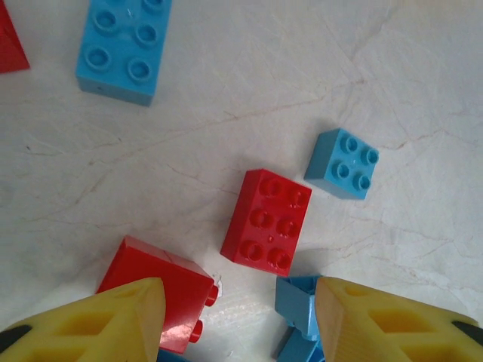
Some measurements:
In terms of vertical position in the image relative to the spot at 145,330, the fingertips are further up.
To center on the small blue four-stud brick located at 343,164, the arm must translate right.
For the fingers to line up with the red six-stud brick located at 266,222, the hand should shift 0.5in right.
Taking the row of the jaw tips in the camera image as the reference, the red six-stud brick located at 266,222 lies above it.
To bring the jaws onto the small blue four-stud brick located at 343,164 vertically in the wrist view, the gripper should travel 0.4in up.
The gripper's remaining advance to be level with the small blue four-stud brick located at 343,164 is 3.2in.
